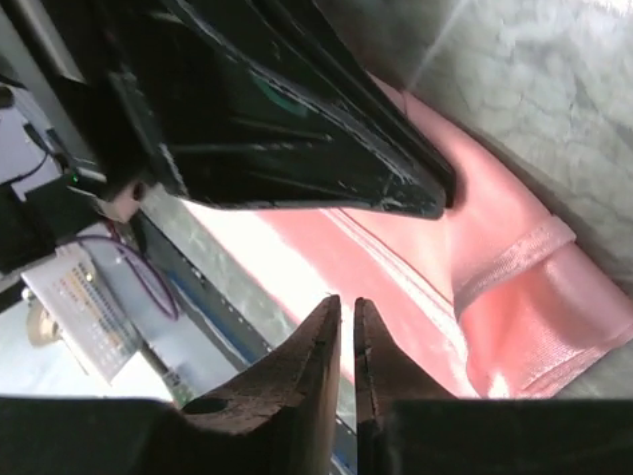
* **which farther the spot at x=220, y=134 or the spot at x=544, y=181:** spot at x=220, y=134
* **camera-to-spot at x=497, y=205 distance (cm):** 14.0
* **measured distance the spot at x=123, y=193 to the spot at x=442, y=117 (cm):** 9.6
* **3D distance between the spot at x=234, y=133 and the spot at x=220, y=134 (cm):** 0.4
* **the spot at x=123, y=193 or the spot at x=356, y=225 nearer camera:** spot at x=123, y=193
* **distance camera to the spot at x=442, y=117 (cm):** 15.0
